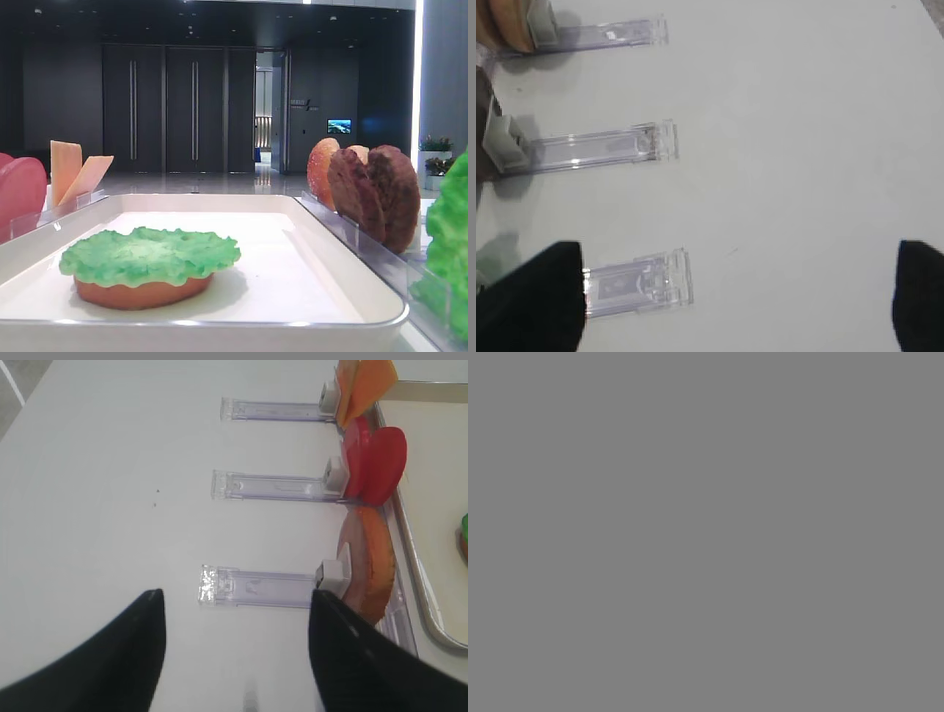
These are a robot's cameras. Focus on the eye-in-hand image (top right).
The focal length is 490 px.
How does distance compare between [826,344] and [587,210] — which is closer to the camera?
[826,344]

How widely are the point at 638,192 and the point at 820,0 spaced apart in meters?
0.293

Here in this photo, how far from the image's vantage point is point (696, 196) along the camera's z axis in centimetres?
38.5

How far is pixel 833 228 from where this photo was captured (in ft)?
1.177

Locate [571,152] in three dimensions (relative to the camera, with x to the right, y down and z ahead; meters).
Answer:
(-0.114, -0.019, 0.418)

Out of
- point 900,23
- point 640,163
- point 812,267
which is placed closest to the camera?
point 812,267

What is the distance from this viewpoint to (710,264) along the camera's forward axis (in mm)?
349

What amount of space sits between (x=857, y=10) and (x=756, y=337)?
355 millimetres

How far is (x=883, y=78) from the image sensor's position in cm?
44.4

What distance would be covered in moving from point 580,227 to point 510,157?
0.272ft

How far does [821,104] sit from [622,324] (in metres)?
0.246

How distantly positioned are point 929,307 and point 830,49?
0.407m

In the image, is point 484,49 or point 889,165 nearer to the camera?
point 889,165

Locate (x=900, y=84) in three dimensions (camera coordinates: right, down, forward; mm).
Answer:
(173, -82, 437)

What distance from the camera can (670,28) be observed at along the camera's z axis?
50.6cm

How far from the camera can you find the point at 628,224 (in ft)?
1.227

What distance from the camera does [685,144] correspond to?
0.415 meters

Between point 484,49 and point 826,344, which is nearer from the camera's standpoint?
point 826,344

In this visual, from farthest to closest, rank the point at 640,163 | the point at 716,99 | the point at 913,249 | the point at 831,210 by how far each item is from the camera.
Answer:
the point at 716,99 > the point at 640,163 > the point at 831,210 > the point at 913,249

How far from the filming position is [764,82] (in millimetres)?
452

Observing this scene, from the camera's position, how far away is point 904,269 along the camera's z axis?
0.369 ft

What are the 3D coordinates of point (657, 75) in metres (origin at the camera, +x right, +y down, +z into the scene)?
(-0.049, -0.095, 0.467)
